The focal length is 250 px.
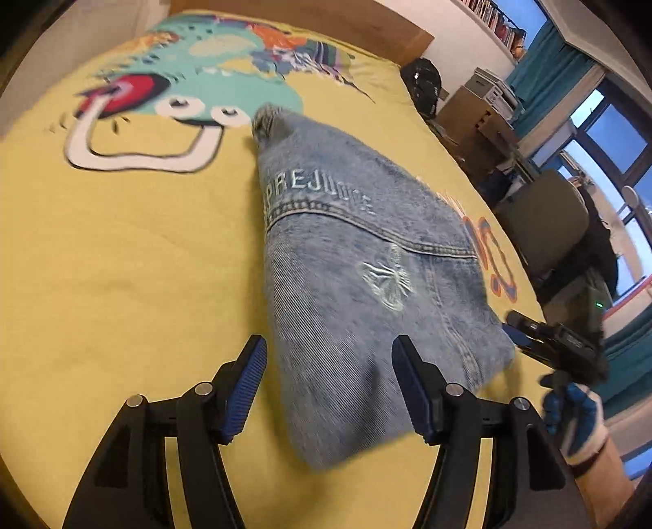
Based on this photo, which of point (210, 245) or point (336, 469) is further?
point (210, 245)

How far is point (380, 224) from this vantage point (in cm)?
22.6

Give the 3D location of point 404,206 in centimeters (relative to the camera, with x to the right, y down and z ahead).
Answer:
(8.7, -7.6, 26.5)

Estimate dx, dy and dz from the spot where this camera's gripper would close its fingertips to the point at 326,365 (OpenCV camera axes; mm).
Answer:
(0, 17, 5)

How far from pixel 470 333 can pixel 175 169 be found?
0.356 m

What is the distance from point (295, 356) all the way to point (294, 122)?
0.248m

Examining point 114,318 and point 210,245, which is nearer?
point 114,318

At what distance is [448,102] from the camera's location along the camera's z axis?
145.3 centimetres

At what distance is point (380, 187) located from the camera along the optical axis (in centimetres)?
25.5

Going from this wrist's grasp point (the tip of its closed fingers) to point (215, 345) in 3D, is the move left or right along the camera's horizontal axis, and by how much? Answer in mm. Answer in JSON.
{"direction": "left", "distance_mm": 82}

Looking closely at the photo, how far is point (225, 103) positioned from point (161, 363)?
1.373 ft

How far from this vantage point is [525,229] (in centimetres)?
96.0

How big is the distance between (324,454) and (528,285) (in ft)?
2.481

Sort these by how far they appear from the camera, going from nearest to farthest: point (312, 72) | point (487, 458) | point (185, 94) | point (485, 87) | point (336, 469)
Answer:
point (336, 469)
point (487, 458)
point (185, 94)
point (312, 72)
point (485, 87)

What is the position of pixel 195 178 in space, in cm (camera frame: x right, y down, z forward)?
(-14.0, -10.2, 22.7)

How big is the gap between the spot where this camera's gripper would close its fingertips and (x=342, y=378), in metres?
0.026

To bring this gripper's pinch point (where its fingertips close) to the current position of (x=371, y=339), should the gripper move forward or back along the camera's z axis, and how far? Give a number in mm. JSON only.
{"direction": "forward", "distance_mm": 25}

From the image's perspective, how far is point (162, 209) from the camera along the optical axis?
0.634 feet

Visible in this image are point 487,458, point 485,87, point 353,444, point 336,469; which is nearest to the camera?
point 353,444

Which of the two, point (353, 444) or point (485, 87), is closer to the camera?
point (353, 444)

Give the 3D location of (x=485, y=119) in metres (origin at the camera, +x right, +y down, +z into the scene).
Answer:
(1.054, -1.034, 1.185)

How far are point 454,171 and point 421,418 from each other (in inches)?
33.35

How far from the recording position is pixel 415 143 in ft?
2.159

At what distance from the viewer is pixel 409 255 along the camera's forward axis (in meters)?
0.235

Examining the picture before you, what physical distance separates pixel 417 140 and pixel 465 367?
2.445 ft

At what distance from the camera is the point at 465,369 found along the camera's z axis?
182mm

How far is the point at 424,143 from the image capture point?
70.7cm
